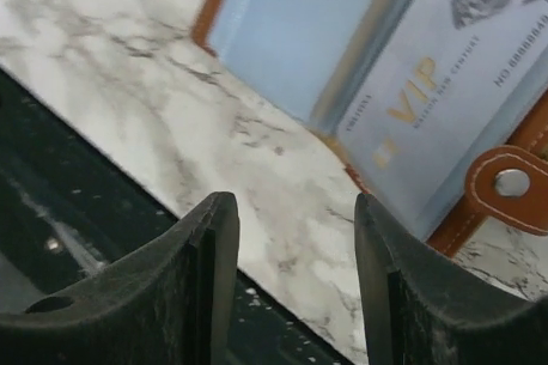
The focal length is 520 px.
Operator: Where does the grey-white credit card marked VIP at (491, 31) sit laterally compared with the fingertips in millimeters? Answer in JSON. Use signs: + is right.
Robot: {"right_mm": 63}
